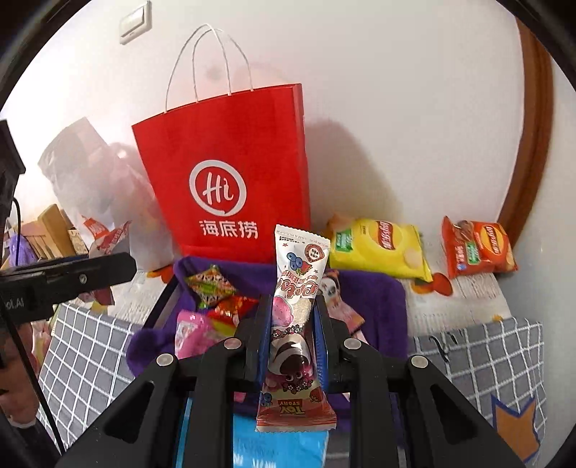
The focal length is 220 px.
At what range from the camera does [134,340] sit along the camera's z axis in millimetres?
226

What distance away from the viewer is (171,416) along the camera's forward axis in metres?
0.046

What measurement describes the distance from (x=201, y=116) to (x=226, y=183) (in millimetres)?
92

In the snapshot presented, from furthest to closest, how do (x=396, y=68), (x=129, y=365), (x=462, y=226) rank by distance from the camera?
(x=462, y=226) → (x=396, y=68) → (x=129, y=365)

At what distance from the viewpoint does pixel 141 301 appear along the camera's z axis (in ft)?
1.062

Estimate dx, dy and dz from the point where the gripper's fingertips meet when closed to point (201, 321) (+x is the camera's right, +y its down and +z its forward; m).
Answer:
(-0.110, 0.054, 0.110)

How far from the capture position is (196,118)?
205 millimetres

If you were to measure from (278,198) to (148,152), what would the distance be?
7.66 inches

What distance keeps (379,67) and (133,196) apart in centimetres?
45.4

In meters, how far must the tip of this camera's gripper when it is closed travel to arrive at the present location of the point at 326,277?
0.155

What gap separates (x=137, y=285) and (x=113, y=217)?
0.479ft

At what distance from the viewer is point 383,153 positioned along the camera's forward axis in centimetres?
33.6

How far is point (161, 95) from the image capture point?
0.293m

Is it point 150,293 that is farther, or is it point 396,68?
point 150,293

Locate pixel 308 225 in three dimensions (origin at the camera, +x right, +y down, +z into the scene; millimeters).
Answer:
(24, -30, 331)

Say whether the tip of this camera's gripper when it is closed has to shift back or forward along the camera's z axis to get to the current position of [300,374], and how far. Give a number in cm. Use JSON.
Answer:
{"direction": "back", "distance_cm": 3.6}

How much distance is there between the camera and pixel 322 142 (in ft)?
1.123

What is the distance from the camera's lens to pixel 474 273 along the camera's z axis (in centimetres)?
31.0

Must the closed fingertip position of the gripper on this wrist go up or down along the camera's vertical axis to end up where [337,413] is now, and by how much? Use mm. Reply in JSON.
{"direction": "down", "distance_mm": 146}

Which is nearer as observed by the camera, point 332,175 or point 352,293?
point 352,293

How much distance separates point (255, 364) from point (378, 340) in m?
0.225

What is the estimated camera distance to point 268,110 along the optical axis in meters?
0.192

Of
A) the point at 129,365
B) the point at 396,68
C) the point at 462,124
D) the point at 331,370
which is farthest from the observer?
the point at 462,124

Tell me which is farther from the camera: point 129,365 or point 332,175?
point 332,175

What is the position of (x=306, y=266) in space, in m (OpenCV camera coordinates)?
(0.008, 0.012, 0.127)

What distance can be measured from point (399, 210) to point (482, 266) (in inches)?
8.09

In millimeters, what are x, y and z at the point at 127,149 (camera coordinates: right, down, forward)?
(-371, -216, 363)
